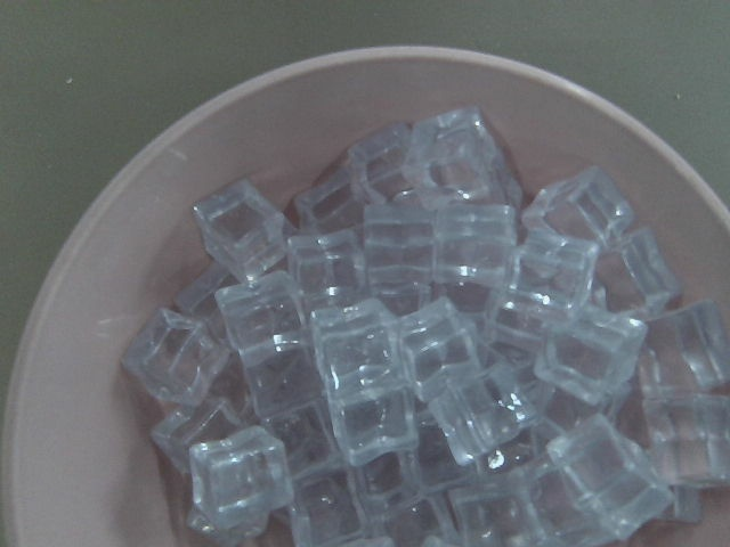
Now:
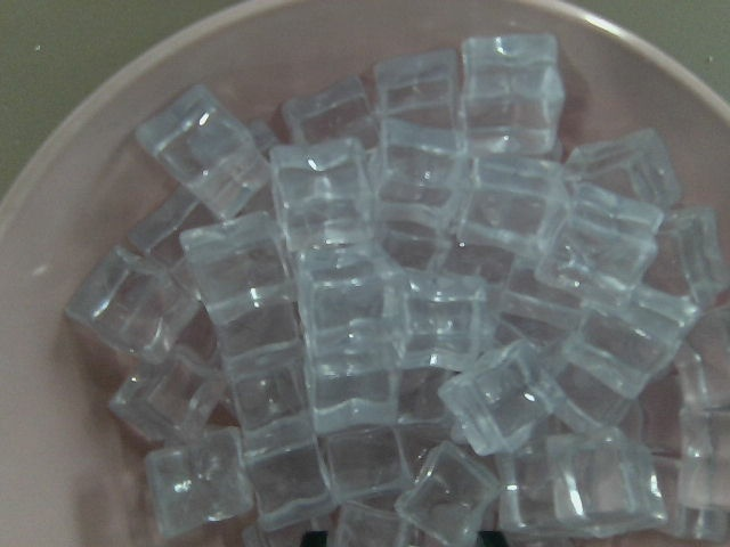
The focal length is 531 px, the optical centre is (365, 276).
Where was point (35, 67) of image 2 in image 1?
[68, 106]
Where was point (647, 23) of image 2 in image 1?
[619, 68]
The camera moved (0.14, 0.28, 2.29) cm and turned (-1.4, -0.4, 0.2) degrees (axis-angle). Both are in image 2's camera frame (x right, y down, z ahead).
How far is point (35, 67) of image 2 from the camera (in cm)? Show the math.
In image 1: (68, 106)
Lens distortion: small
With the camera's turn undone = (68, 106) rotated by (1.4, 0.4, -0.2) degrees = (70, 93)
Disparity in x = 70 − 35 = 35 px
Pixels from centre = 70 − 365 = -295 px
Depth = (focal length × move right − pixels from centre × move ahead) / disparity = (531 × 0.14 − (-295) × 2.29) / 35 = (74.34 − (-675.55)) / 35 = 749.89 / 35 = 21.4 cm
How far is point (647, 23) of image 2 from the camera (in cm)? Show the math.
In image 1: (619, 68)
Lens distortion: small
With the camera's turn undone = (619, 68) rotated by (1.4, 0.4, -0.2) degrees = (625, 51)
Disparity in y = 51 − 23 = 28 px
Pixels from centre = 51 − 276 = -225 px
Depth = (focal length × move down − pixels from centre × move ahead) / disparity = (531 × 0.28 − (-225) × 2.29) / 28 = (148.68 − (-515.25)) / 28 = 663.93 / 28 = 23.7 cm
